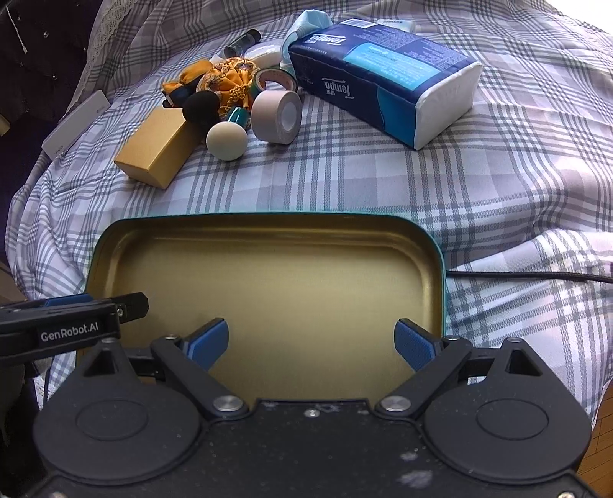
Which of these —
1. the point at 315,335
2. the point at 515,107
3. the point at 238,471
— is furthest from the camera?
the point at 515,107

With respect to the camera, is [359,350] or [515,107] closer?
[359,350]

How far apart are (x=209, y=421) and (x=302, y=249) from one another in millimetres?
167

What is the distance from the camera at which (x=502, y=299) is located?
155 mm

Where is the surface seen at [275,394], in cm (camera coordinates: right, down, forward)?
(-2.6, 9.6, 17.6)

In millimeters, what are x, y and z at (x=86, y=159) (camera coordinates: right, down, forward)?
(-390, -158, 358)

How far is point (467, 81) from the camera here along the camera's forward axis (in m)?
0.185

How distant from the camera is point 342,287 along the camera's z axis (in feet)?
0.646

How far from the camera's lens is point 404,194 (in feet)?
0.686

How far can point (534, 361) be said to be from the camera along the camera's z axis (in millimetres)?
65

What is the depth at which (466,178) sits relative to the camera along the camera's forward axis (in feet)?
0.661

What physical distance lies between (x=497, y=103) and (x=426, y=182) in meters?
0.142

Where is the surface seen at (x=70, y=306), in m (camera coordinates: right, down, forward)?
(-0.129, 0.029, 0.109)

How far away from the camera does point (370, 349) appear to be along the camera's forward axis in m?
0.177

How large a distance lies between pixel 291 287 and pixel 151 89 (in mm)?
466

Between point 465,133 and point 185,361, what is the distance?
265 mm

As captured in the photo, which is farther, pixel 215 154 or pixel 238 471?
pixel 215 154

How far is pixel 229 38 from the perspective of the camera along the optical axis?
418mm

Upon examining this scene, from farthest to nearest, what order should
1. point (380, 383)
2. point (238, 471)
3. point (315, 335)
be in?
point (315, 335) → point (380, 383) → point (238, 471)

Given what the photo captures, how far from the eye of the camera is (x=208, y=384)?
0.205 feet

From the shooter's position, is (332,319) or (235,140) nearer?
(332,319)

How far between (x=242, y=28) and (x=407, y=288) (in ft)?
1.837

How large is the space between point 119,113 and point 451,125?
535mm
